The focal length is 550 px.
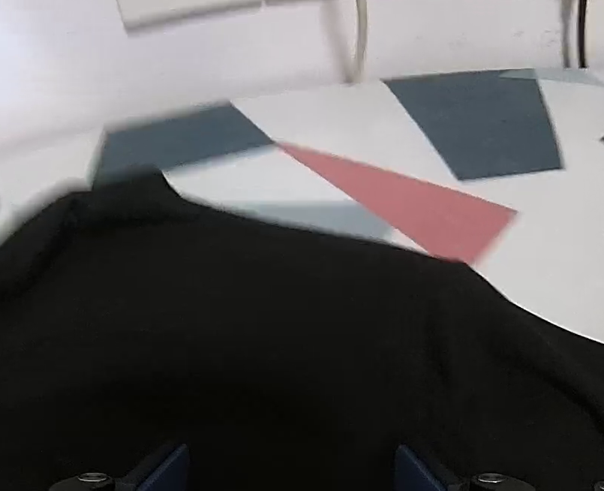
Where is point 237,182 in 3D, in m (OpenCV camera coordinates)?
(-0.032, -0.032, 0.284)

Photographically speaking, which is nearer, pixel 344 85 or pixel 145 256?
pixel 145 256

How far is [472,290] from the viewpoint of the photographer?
0.197 meters

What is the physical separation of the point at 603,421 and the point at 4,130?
37.4 centimetres

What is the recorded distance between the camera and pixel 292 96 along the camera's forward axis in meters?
0.350

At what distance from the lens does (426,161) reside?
11.27 inches

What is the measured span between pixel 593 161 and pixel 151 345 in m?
0.244

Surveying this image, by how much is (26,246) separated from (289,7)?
209 millimetres

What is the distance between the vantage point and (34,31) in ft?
1.006

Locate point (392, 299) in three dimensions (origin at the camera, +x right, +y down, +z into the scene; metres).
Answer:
(0.032, 0.019, 0.200)

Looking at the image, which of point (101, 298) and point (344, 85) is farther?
point (344, 85)

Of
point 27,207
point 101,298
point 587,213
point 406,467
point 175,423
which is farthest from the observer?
point 27,207

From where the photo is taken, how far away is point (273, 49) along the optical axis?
346 mm

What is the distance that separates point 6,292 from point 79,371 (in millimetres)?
64

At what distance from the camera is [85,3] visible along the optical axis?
0.997 feet

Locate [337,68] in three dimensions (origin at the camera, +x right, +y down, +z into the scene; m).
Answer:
(0.023, -0.117, 0.361)

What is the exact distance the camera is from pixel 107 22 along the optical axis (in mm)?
315

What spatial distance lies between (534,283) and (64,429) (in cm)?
18.5

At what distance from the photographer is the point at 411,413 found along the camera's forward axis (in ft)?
0.551

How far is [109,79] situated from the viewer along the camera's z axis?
13.32 inches

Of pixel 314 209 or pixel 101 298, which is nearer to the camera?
pixel 101 298

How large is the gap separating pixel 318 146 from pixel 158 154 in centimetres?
9.0

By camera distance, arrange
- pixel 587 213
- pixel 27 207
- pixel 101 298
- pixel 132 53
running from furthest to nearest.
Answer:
pixel 132 53
pixel 27 207
pixel 587 213
pixel 101 298
